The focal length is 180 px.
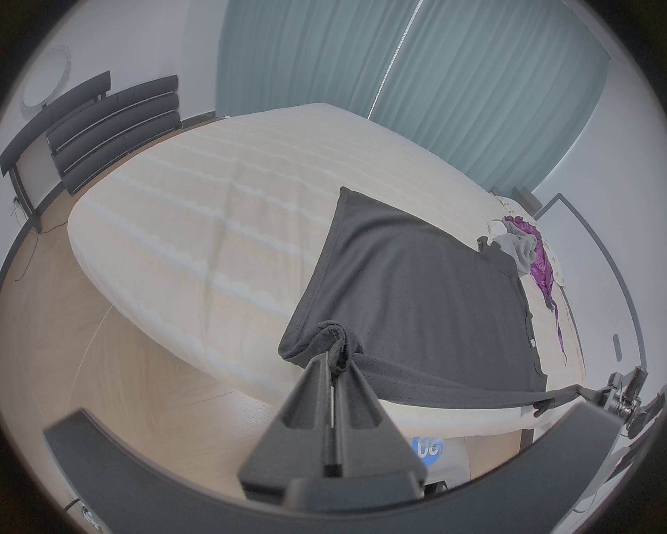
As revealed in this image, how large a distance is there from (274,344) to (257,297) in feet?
0.170

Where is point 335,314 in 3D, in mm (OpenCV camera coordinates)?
(3, 51, 191)

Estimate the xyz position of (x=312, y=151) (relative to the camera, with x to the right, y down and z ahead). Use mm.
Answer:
(-53, -297, 415)

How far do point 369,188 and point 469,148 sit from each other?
1507 mm

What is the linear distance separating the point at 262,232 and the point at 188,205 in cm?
12.4

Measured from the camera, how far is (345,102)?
3.811 ft

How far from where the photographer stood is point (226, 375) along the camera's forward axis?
139mm

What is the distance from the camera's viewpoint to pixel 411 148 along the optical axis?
820 mm

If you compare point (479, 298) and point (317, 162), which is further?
point (317, 162)

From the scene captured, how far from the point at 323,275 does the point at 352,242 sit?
0.251 feet

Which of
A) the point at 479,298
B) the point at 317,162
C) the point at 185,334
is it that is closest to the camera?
the point at 185,334

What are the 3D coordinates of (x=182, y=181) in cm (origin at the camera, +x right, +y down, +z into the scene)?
(-25.2, -14.4, 23.2)

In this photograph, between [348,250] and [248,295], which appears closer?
[248,295]

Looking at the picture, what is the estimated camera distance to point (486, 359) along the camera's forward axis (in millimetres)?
216

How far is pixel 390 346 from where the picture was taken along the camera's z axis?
18.6cm

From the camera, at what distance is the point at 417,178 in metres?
0.535

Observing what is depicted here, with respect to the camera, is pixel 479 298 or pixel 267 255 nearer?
pixel 267 255

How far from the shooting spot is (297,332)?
16.8 centimetres

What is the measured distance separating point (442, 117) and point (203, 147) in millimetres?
1613

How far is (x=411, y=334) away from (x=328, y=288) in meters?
0.118

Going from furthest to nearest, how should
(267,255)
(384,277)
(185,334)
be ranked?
(384,277), (267,255), (185,334)

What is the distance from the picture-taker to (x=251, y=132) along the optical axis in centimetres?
40.7

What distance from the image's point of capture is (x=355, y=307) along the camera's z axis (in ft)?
0.667
